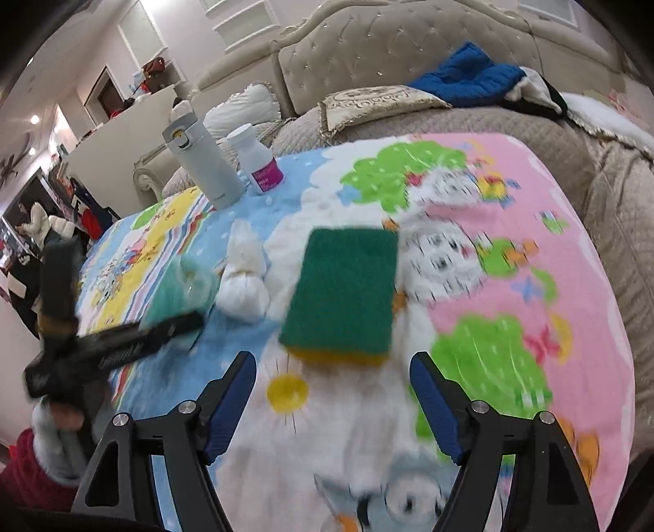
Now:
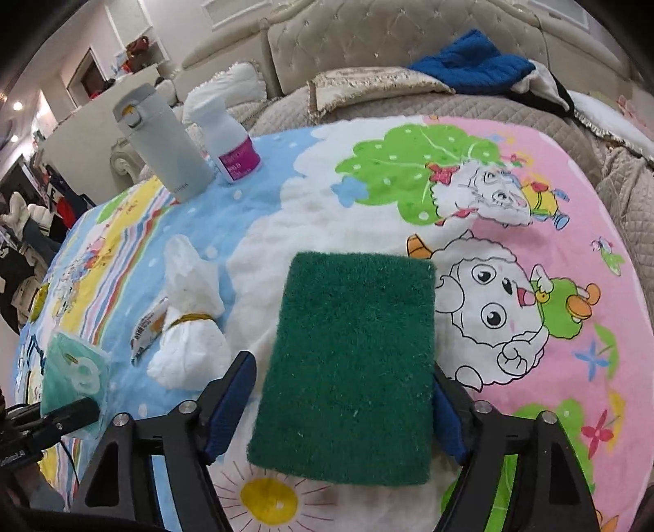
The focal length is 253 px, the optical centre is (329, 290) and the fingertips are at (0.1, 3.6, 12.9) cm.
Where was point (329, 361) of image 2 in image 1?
[329, 290]
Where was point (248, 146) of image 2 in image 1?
[274, 165]
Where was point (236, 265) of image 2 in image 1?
[270, 246]
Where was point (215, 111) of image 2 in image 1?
[249, 138]
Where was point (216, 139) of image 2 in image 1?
[249, 159]
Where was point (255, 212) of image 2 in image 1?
[283, 212]
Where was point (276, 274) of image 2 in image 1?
[297, 249]
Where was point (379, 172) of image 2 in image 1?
[370, 181]
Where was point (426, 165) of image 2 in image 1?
[404, 173]
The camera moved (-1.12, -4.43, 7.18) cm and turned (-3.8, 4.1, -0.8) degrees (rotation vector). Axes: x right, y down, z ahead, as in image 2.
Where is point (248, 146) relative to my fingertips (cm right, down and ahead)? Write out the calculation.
Match in image 1: (274, 165)
Lens distortion: too large to triangulate
Depth ≈ 23.6 cm
Right of the camera ≈ -8.9 cm
Down from the camera ≈ -16.0 cm
From the fingertips = (right, down, depth) − fingertips = (-8.9, -16.0, 23.6) − (0.1, 3.6, 12.9) = (-9.0, -19.6, 10.7) cm
Between the fingers? no
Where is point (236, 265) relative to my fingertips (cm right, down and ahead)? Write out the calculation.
Match in image 1: (270, 246)
Lens distortion: small
With the camera's turn undone = (270, 246) rotated by (3.8, -4.1, 0.8) degrees = (250, 226)
Parallax in y = 226 − 265 = -39 px
Pixels from centre = 226 − 290 = -64 px
Depth = (focal length × move down − pixels from centre × move ahead) / parallax = (253 × (-4.43) − (-64) × 7.18) / (-39) = (-1120.79 − (-459.52)) / (-39) = -661.27 / (-39) = 17.0 cm
Right of the camera ≈ -6.6 cm
Down from the camera ≈ -1.8 cm
From the fingertips = (right, down, depth) − fingertips = (-6.6, -1.8, 17.0) − (0.1, 3.6, 12.9) = (-6.7, -5.4, 4.1) cm
Between the fingers? no
